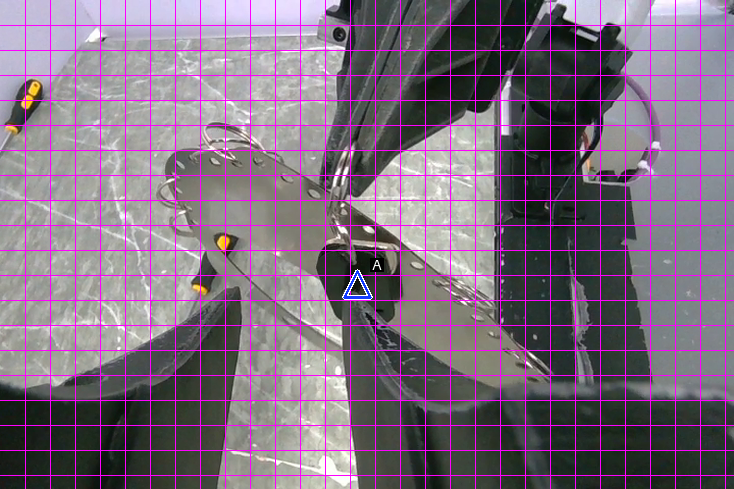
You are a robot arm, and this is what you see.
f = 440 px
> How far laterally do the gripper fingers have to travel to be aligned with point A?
Right: 2.1 cm
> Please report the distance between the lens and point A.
13.2 cm
